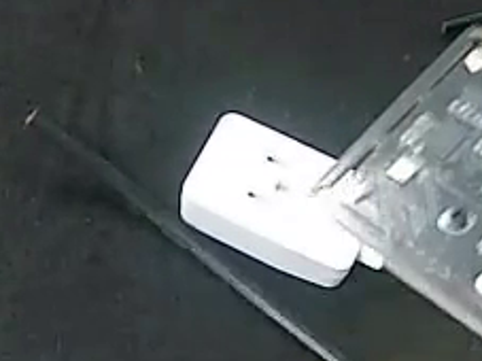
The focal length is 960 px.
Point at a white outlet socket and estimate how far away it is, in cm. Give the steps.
Location: (260, 192)
Opposite edges: (252, 258), (306, 145)
Size in the image = sqrt((306 - 252)**2 + (258 - 145)**2) = 125 px
Physical size ~ 3.4 cm
Distance from the camera = focal length * physical size / size in the image = 960 * 3.4 / 125 = 26.1 cm
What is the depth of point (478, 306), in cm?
14.8
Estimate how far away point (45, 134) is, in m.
0.281
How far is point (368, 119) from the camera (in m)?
0.282
